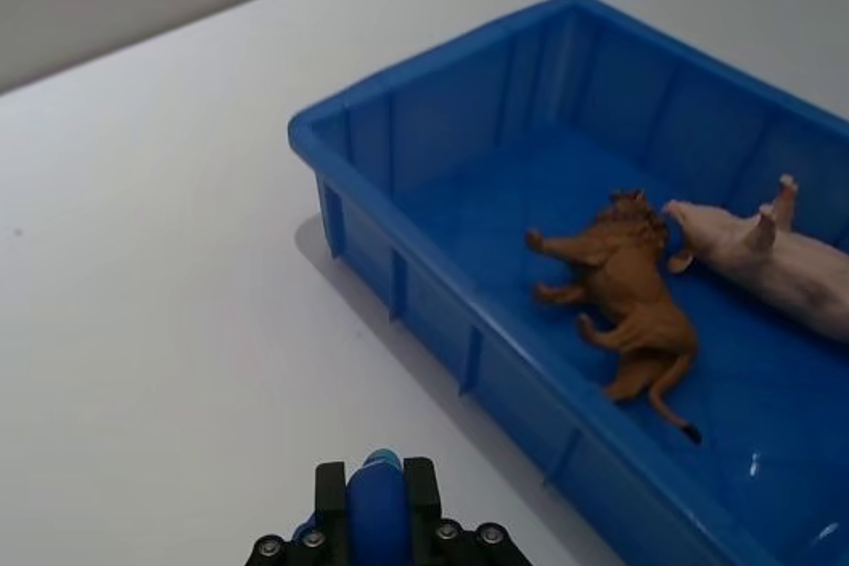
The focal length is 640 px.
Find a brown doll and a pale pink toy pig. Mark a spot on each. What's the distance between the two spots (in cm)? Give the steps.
Brown doll: at (615, 253), depth ≈ 25.9 cm
Pale pink toy pig: at (796, 272), depth ≈ 24.8 cm
Gap across the image ≈ 6.8 cm
Depth gap = 25.9 - 24.8 = 1.1 cm
Total distance = √(gap across the image² + depth gap²) = √(6.8² + 1.1²) = 6.9 cm
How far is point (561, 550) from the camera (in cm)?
22.0
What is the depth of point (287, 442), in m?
0.251
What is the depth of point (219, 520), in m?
0.234
